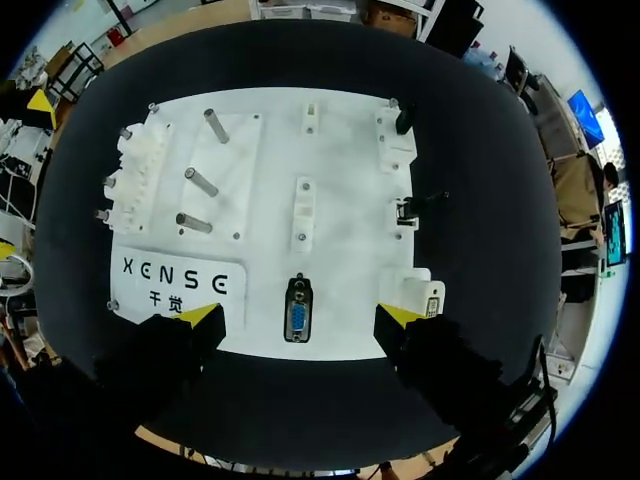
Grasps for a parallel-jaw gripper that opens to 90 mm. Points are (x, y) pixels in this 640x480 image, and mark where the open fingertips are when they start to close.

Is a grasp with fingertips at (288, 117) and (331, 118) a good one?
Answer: Yes

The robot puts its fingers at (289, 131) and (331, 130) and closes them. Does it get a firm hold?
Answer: No

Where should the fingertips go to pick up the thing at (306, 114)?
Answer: [[290, 118], [330, 119]]

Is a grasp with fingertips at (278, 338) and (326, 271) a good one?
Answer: Yes

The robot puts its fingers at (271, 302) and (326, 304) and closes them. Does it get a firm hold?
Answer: Yes

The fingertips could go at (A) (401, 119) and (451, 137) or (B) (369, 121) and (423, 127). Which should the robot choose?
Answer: B

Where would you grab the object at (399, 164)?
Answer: [[370, 125], [427, 137]]

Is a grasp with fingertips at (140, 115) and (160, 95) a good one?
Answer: No

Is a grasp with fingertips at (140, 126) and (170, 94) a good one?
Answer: Yes

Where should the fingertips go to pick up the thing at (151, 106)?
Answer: [[144, 120], [165, 100]]

